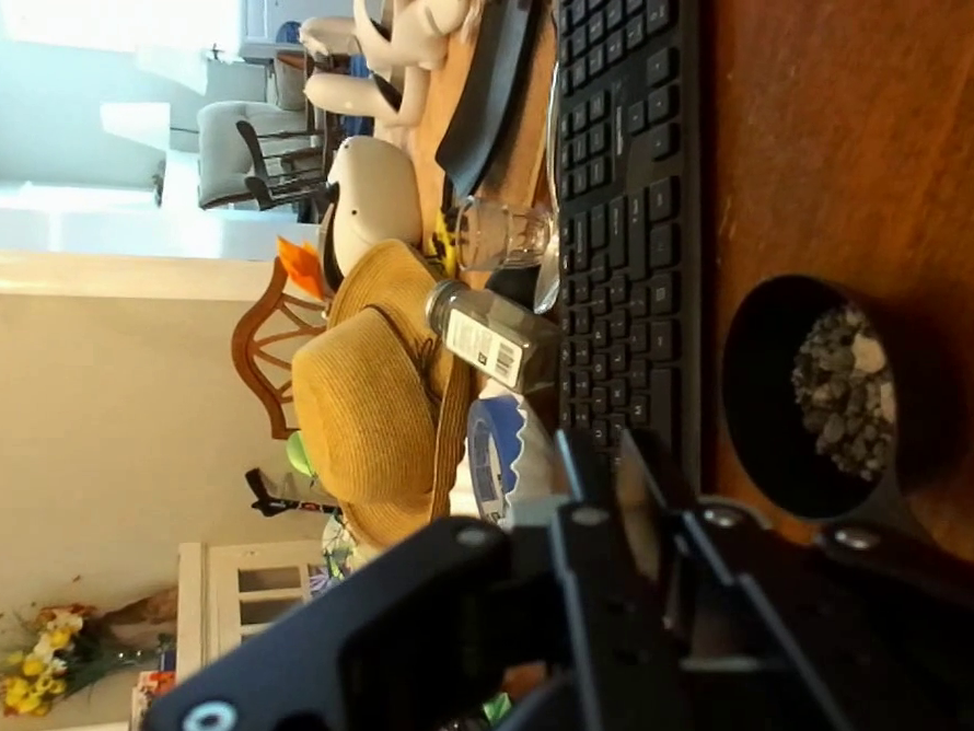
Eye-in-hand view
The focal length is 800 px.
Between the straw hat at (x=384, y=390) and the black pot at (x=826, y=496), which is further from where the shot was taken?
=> the straw hat
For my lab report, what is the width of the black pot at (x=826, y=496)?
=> 8.7 centimeters
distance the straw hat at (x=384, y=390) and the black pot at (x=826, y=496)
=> 48.2 centimeters
